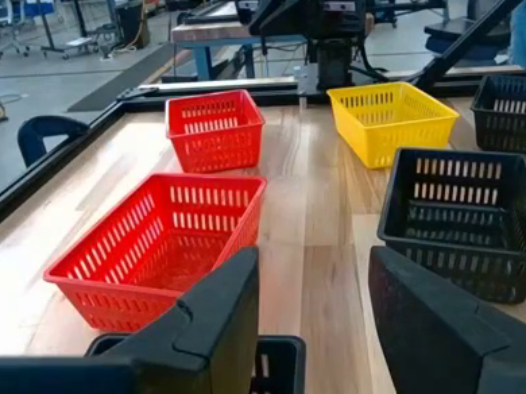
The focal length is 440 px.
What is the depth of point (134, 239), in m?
0.370
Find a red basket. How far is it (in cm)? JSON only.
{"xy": [184, 221], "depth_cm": 41.0}
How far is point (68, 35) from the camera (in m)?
4.816
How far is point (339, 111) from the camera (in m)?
0.561
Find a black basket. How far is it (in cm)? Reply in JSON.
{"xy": [515, 119], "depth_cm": 50.3}
